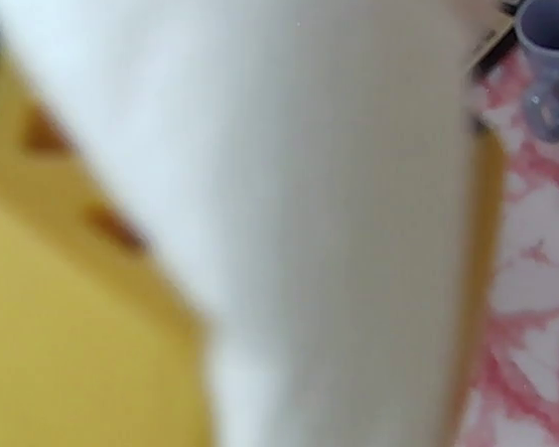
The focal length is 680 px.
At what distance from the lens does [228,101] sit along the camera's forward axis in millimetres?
39

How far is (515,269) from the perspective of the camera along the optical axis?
17.49 inches

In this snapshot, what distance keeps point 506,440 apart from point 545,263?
127mm

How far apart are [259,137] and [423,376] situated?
0.063 feet

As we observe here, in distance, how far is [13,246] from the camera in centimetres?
4.6

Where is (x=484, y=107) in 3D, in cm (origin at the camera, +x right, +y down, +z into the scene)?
(17.7, -9.9, 55.2)

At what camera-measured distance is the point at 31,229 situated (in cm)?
4.5

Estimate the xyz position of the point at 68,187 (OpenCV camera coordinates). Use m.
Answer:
(-0.015, -0.003, 0.048)

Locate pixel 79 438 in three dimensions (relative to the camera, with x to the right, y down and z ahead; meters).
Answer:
(-0.015, 0.017, 0.048)

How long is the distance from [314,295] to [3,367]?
0.090 feet

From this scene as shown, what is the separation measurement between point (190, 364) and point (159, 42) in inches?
0.78

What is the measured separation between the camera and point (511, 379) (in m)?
0.397

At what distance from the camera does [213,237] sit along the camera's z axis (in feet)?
0.133

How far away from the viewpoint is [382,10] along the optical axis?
3.9 centimetres

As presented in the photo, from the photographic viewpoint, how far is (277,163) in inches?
1.55

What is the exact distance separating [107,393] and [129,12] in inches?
1.01

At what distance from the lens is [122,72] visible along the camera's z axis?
41mm
